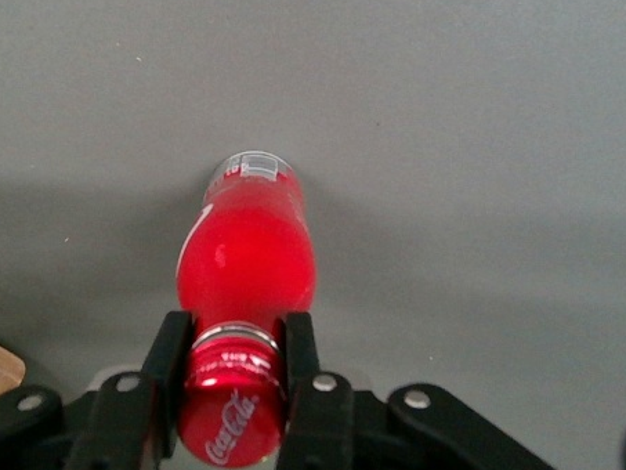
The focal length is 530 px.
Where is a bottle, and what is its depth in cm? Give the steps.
Pixel: (248, 273)
Edge pixels: (184, 309), (307, 309)
Span in pixels = 307 − 184 = 123 px
Real span ≈ 3.7 cm
Depth = focal length × real span ÷ span in pixels = 530 × 3.7 ÷ 123 = 15.9 cm
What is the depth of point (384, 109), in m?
0.293
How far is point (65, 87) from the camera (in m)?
0.289
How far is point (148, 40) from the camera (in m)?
0.284
